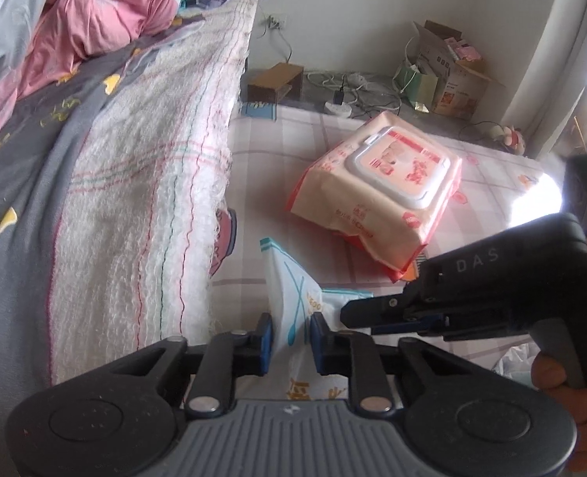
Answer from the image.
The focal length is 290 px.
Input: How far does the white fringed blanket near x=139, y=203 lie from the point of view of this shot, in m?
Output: Around 0.188 metres.
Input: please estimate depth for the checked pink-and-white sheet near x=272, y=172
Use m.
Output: Around 0.279 metres.
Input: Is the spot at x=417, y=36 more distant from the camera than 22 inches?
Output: Yes.
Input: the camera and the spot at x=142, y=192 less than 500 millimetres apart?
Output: Yes.
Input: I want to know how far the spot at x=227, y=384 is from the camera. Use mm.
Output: Around 66 millimetres.
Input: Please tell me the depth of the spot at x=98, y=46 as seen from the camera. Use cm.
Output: Around 42.6 centimetres.
